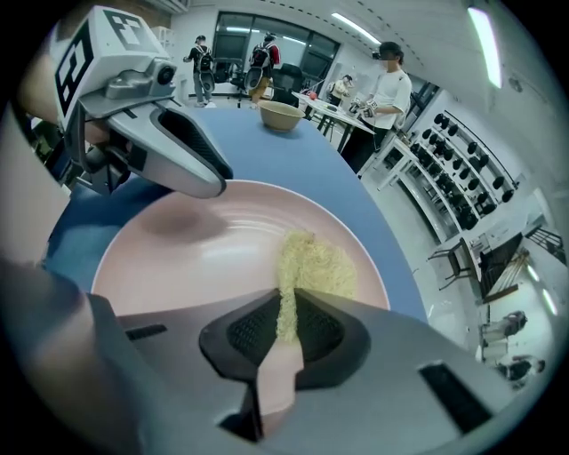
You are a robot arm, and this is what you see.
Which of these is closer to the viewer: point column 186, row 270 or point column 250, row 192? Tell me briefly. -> Pretty sure it's point column 186, row 270.
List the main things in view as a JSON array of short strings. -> ["pink plate", "crumb-coated food", "bowl", "blue tabletop", "grippers", "people", "rack of black items", "ceiling lights", "windows"]
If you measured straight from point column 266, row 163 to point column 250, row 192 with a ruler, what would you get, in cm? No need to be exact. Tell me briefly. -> 10 cm
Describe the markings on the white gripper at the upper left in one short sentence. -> It has square black-and-white fiducial patterns on its faces.
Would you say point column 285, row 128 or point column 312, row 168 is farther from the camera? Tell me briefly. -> Point column 285, row 128 is the farther one.
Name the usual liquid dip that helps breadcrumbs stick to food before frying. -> Beaten egg
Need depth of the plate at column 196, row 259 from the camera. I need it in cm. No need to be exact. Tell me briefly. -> About 11 cm from the camera.
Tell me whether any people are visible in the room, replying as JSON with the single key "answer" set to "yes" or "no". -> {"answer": "yes"}
